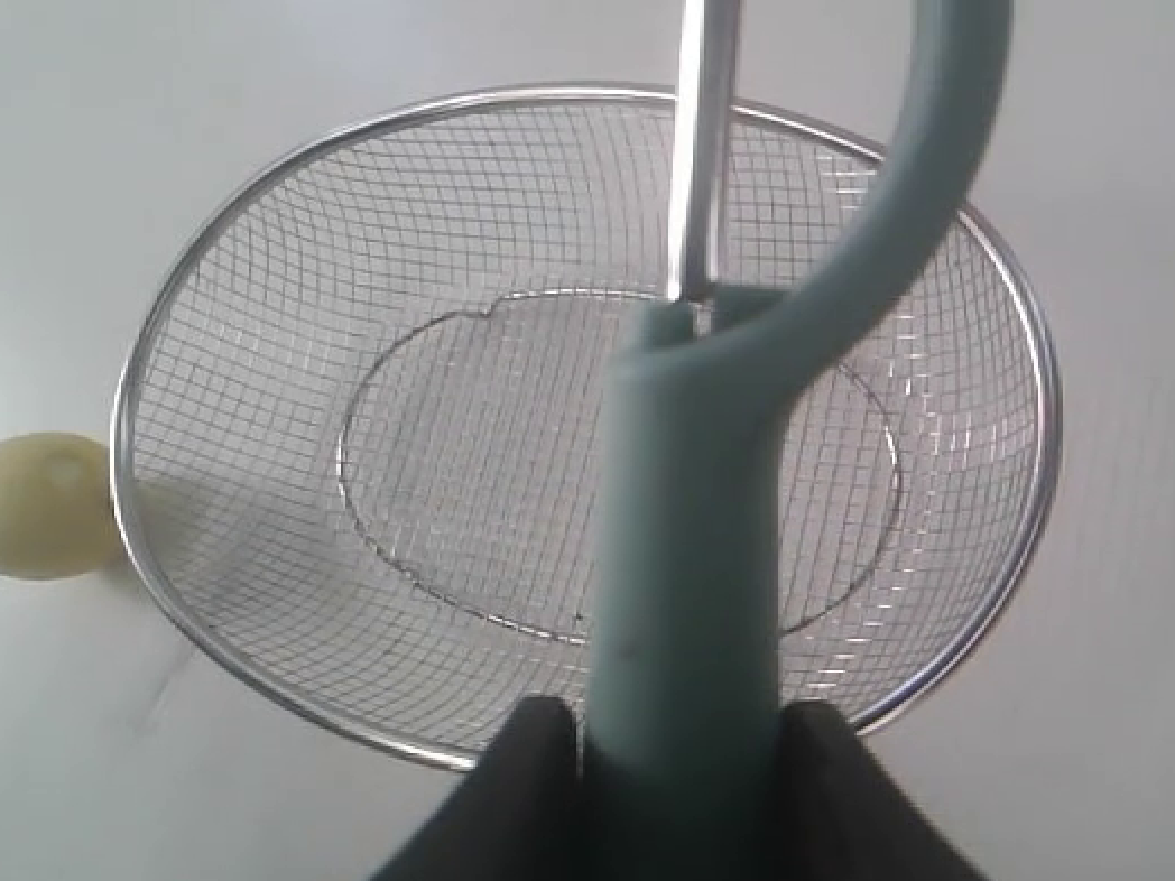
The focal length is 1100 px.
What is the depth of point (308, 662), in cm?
36.6
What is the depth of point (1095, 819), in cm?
31.0
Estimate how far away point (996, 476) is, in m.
0.31
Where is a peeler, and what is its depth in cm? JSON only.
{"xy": [685, 651], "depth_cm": 10.1}
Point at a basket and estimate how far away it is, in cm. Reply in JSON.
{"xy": [985, 615], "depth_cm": 27.1}
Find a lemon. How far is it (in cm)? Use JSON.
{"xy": [39, 507], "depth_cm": 40.1}
